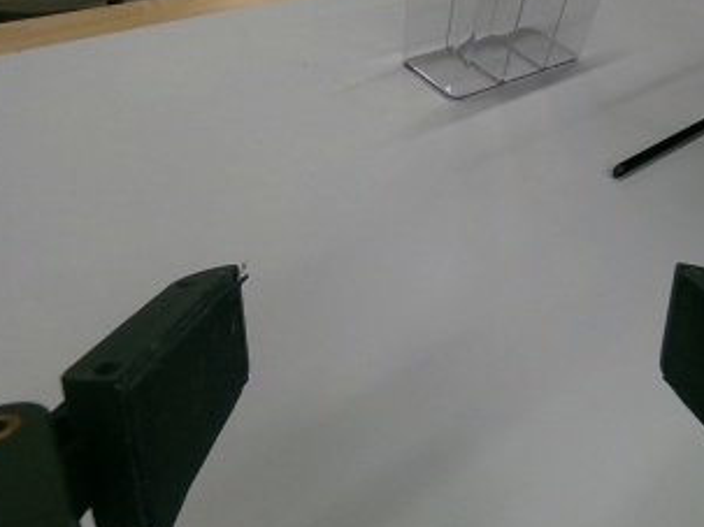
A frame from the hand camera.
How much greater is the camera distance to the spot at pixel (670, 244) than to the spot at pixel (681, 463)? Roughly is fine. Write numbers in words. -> sixty-nine millimetres
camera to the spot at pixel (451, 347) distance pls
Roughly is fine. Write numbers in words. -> one hundred ninety-nine millimetres
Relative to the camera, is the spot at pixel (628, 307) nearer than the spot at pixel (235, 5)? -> yes
